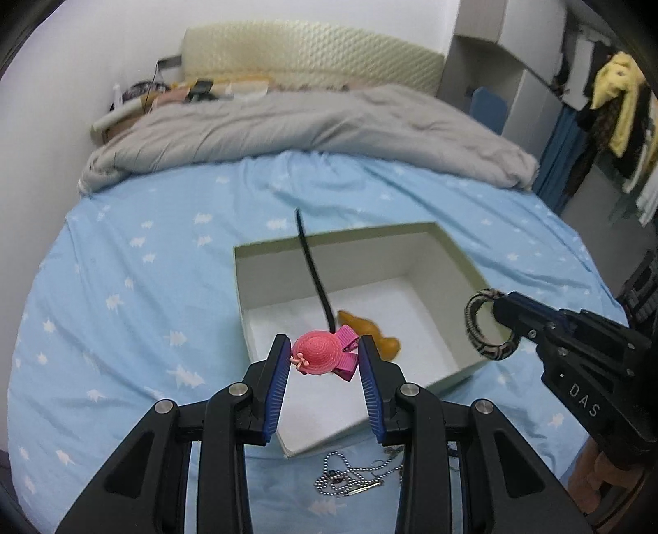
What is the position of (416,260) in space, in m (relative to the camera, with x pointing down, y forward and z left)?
(-0.022, 0.338, -0.130)

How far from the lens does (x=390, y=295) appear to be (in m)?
0.34

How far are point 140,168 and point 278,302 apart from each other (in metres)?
0.52

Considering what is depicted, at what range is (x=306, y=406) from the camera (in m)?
0.24

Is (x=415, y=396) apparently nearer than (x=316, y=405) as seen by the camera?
Yes

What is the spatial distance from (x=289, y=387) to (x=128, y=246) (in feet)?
1.15

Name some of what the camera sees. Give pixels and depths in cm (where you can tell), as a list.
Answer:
- pink hat-shaped hair clip (318, 353): 11.3 cm
- black strap (320, 292): 24.9 cm
- grey duvet (287, 123): 54.9 cm
- pale green open box (262, 329): 28.6 cm
- ball-chain necklace (353, 477)

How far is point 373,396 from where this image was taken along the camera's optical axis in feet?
0.26

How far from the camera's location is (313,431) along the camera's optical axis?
221mm

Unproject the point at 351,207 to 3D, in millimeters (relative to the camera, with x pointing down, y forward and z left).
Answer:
(-123, 447, -49)

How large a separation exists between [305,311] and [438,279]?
0.18 meters

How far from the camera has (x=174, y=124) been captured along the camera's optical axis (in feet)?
1.78

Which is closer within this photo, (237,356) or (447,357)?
(237,356)

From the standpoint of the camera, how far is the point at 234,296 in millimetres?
311

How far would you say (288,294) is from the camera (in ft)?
0.99

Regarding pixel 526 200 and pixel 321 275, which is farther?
pixel 526 200

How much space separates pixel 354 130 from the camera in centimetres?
57.3

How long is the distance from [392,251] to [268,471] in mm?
285
